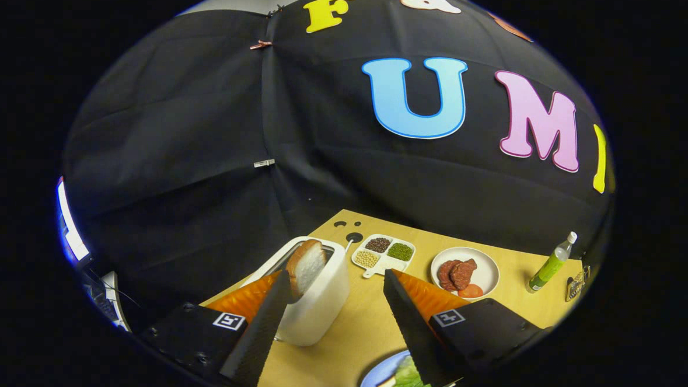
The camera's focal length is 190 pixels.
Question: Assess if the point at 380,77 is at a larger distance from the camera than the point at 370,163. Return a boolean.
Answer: False

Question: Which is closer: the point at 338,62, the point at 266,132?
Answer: point at 338,62

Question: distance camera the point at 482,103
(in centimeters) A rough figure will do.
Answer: 37

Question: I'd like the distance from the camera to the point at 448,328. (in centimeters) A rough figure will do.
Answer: 5

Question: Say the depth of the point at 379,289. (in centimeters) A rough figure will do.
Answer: 39

